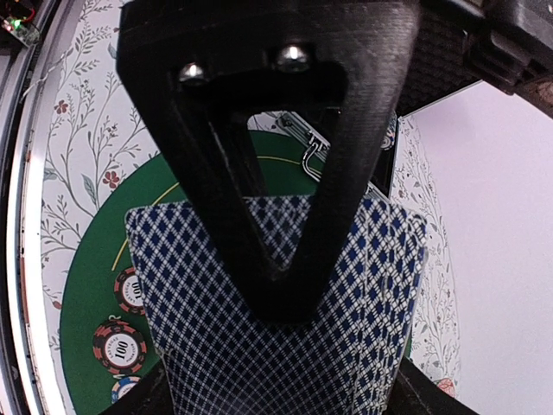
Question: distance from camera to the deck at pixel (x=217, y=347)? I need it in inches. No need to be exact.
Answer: 3 in, roughly.

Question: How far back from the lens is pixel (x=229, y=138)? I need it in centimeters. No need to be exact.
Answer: Depth: 8 cm.

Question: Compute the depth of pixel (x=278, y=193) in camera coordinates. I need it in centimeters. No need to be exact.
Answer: I'd estimate 34 cm.

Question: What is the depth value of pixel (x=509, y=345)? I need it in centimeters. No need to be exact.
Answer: I'd say 44 cm.

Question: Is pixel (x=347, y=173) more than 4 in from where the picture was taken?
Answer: Nope

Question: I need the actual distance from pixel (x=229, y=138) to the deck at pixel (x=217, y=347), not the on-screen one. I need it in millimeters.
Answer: 60 mm or so.

